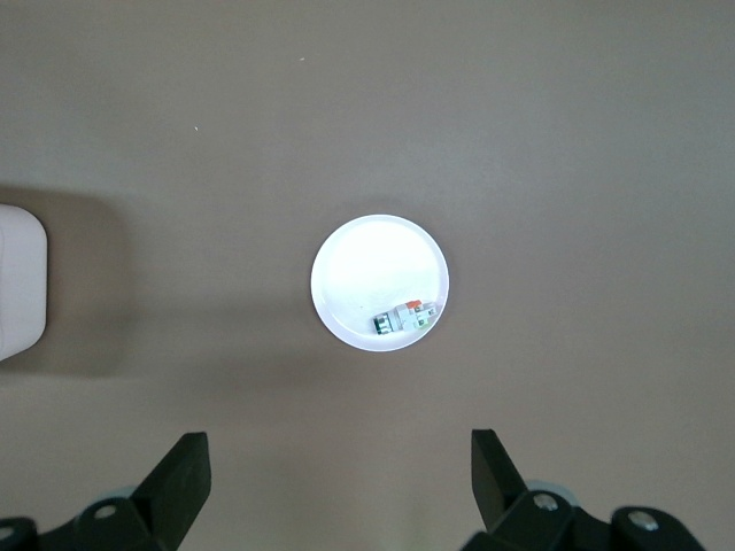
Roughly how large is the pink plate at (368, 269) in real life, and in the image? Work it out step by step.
Actual size: about 18.5 cm
Edge pixels: (310, 283), (448, 283)
Size in the image = 448 - 310 = 138 px
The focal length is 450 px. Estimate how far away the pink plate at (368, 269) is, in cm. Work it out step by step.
Depth = focal length * actual size / size in the image = 450 * 18.5 / 138 = 60.3 cm
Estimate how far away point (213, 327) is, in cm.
61.4
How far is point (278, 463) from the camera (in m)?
0.638
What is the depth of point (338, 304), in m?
0.607
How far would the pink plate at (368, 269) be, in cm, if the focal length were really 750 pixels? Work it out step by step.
Depth = focal length * actual size / size in the image = 750 * 18.5 / 138 = 100.5 cm
